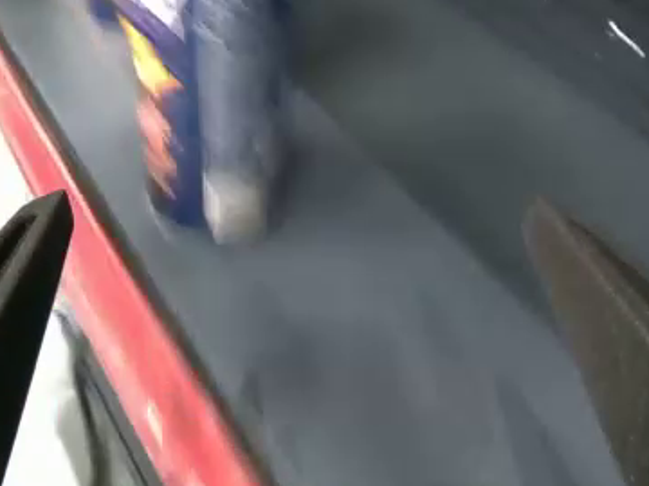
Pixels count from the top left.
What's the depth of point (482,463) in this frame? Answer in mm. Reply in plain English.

Around 249 mm.

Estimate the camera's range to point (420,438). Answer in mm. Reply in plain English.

Estimated at 252 mm.

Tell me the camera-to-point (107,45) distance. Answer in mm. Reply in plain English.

Depth: 372 mm.

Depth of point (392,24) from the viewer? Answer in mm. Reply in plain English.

Close to 421 mm.

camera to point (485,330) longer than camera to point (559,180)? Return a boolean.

False

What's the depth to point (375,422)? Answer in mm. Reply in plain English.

I'd estimate 254 mm.

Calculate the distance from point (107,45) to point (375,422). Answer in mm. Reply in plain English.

~288 mm

